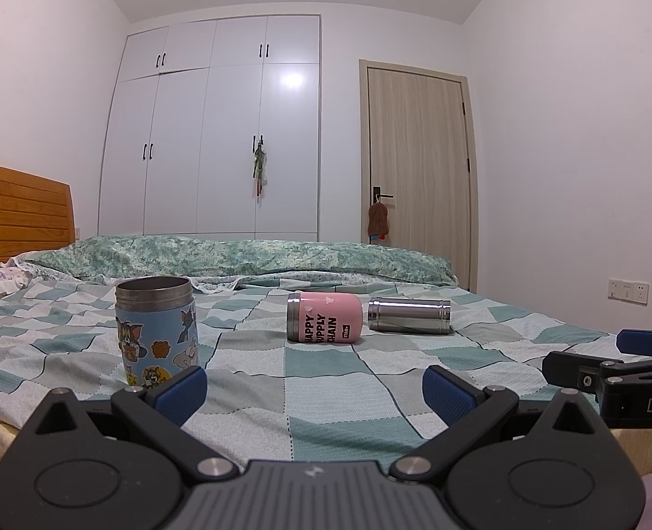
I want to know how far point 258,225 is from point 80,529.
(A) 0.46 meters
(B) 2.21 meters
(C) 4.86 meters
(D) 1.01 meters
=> (B)
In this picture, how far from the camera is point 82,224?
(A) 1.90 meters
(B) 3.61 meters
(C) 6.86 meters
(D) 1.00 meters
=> (A)
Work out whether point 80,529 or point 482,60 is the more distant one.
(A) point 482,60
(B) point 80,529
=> (A)
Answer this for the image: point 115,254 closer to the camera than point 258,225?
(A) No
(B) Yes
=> (B)
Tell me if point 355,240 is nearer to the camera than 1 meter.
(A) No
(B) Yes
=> (A)
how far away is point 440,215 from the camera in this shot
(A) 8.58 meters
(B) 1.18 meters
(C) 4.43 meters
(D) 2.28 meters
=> (D)
